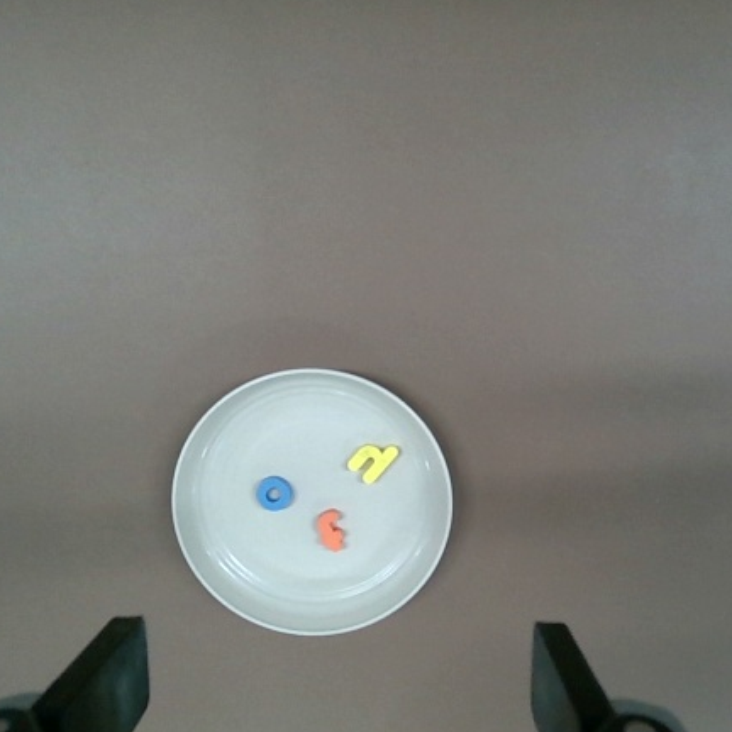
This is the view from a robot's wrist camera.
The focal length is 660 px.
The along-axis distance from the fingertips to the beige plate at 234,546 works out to 31.8 cm.
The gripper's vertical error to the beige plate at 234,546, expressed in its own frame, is 8.9 cm down.
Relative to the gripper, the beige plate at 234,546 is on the left.
